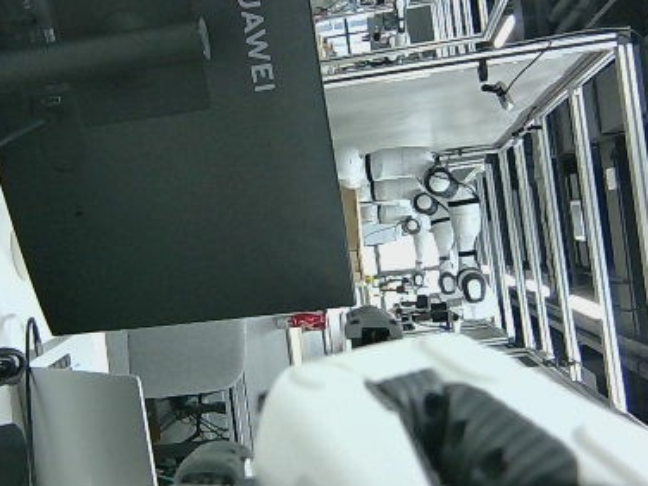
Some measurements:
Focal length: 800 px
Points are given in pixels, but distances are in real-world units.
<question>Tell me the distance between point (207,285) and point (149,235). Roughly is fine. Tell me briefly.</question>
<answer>0.07m</answer>
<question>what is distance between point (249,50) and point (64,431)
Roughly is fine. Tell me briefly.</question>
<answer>Looks like 0.46m.</answer>
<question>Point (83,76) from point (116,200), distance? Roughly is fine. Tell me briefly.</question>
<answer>0.14m or so.</answer>
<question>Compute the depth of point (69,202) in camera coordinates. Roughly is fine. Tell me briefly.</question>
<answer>About 0.74m from the camera.</answer>
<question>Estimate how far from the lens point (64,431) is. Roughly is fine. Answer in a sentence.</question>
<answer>Its depth is about 0.85m.</answer>
